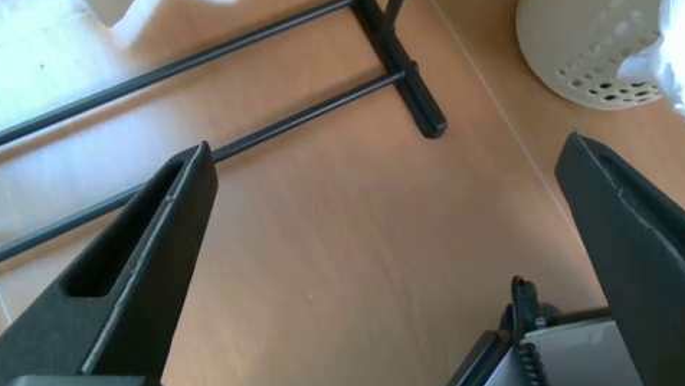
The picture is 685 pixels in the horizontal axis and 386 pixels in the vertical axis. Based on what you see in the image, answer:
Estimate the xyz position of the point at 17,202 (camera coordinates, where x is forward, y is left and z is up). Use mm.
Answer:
(701, 480, -14)

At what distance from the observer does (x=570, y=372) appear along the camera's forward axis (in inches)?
18.83

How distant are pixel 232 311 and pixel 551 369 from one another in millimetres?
440

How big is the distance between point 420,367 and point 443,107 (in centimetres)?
43.2

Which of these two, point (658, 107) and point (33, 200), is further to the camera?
point (658, 107)

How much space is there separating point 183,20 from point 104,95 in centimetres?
18.6

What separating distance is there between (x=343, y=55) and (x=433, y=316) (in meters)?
0.463

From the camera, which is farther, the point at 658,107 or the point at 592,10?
the point at 658,107

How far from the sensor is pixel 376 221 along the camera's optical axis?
0.759 meters

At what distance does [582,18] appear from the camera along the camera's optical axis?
65.2 cm

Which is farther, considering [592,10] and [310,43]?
[310,43]

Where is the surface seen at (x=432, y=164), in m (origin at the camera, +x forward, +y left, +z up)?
(0.790, -0.153, 0.048)

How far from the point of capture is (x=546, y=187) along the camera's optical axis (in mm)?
804

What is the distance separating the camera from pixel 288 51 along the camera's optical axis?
2.636ft

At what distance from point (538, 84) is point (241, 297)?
640 mm

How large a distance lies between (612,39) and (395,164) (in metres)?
0.365

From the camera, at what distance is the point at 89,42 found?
76.3 centimetres

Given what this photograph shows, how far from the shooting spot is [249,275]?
28.26 inches

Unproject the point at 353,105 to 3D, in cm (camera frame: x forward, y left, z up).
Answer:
(79.7, -1.9, 14.9)

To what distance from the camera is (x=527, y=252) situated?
0.777 meters

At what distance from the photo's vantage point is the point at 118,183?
72.2 centimetres
